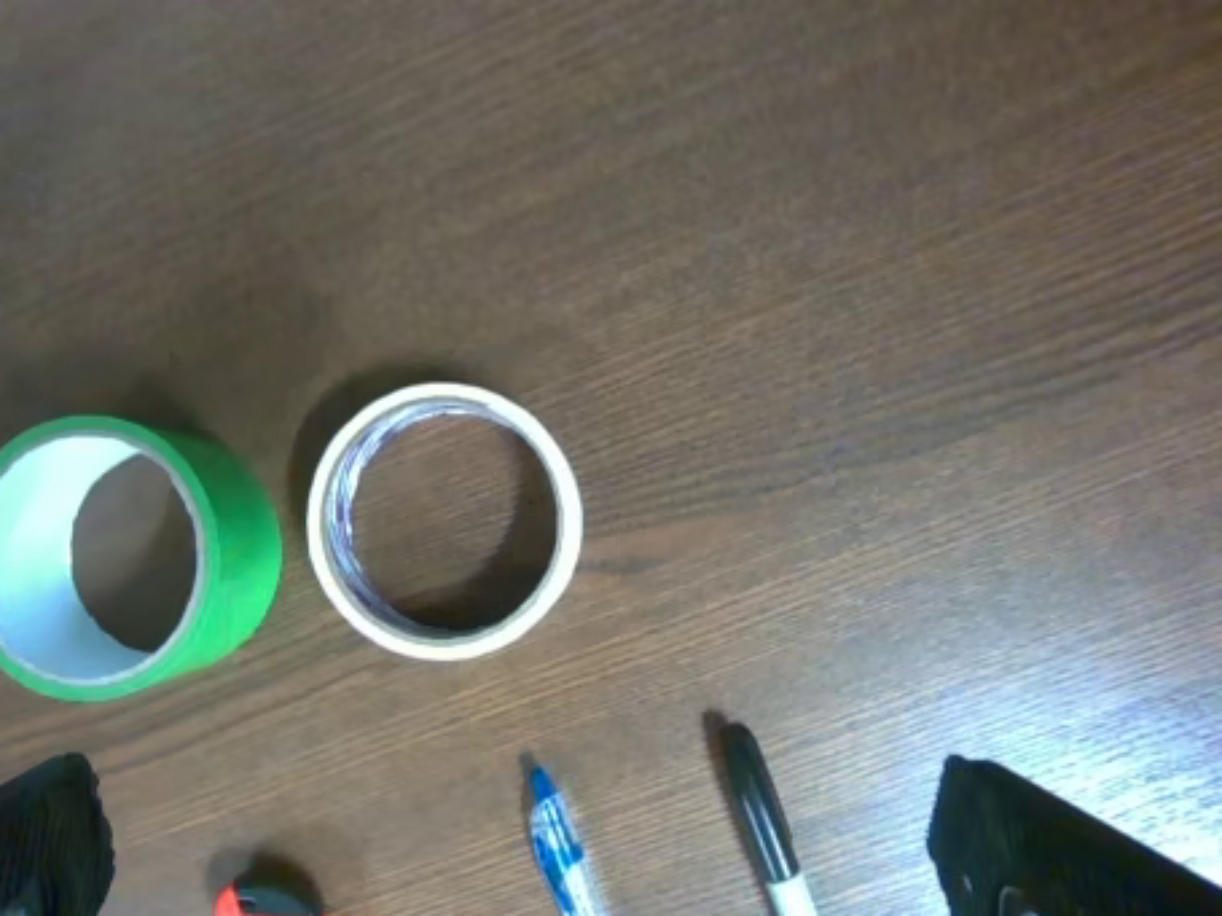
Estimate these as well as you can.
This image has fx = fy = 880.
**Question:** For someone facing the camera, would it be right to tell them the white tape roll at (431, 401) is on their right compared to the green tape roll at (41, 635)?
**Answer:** No.

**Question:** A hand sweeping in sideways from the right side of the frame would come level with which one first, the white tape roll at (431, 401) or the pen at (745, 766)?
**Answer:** The pen.

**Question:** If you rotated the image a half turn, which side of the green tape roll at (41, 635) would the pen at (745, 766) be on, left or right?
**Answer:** Left.

